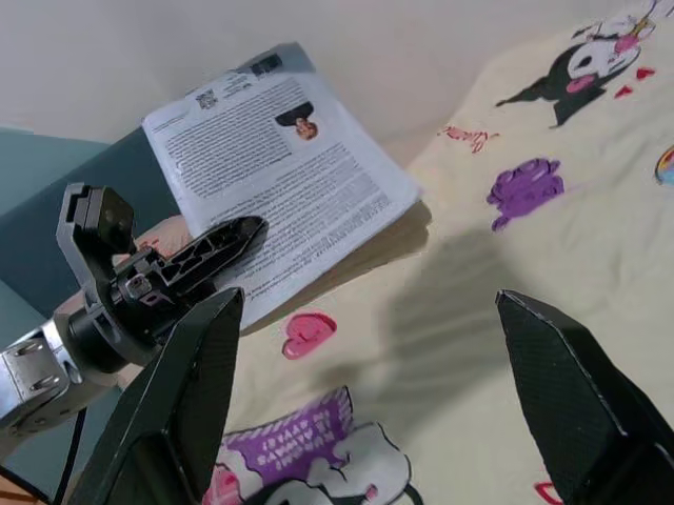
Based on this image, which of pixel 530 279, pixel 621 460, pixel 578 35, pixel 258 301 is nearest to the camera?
pixel 621 460

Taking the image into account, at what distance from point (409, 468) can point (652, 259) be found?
247 mm

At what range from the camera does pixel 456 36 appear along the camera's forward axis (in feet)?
2.765

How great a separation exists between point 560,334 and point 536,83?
0.789 meters

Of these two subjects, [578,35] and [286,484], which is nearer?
[286,484]

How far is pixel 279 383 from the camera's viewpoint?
0.481m

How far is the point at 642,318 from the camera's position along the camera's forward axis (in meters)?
0.299

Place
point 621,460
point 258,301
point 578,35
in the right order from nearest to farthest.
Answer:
point 621,460
point 258,301
point 578,35

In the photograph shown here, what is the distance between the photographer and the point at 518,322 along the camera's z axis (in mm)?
102

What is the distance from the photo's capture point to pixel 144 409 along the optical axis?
0.067 metres

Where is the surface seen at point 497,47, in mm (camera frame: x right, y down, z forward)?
(307, -377, 816)

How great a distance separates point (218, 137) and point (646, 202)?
0.383 meters

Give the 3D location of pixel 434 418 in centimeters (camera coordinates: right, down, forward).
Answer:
(7.5, 13.3, 33.0)

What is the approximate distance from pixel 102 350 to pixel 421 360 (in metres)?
0.260

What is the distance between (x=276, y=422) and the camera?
0.432 meters

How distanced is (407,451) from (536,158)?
1.429 ft

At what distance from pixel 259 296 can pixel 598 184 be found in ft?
1.282

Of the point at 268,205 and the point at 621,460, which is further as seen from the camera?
the point at 268,205

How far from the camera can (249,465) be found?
40.7 centimetres

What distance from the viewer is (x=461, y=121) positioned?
32.44 inches

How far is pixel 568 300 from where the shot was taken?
13.80 inches

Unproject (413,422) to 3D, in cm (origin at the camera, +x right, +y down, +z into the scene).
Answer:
(6.1, 14.0, 33.8)

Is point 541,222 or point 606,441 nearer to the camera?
point 606,441
